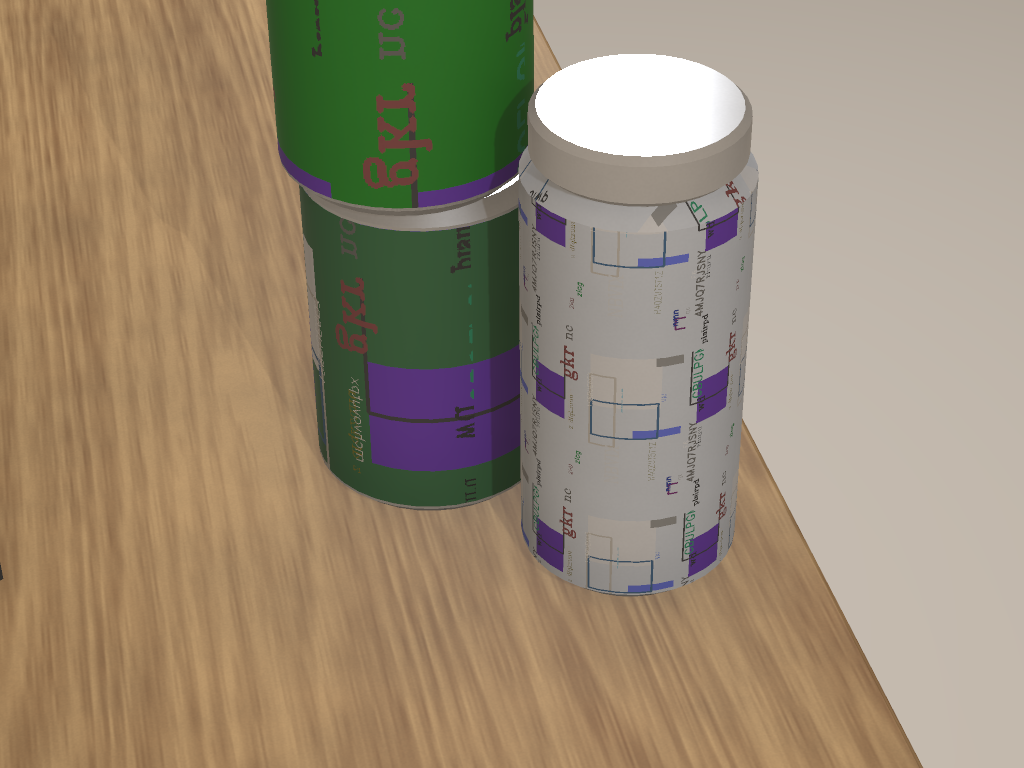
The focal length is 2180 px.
Question: For this image, determine the depth of the jar at pixel 634,320.
Answer: Approximately 57.8 cm

Question: What's the depth to pixel 365,252?
Answer: Approximately 62.0 cm

Question: Pixel 898,368: how much farther than pixel 306,120?
Answer: Approximately 145.1 cm

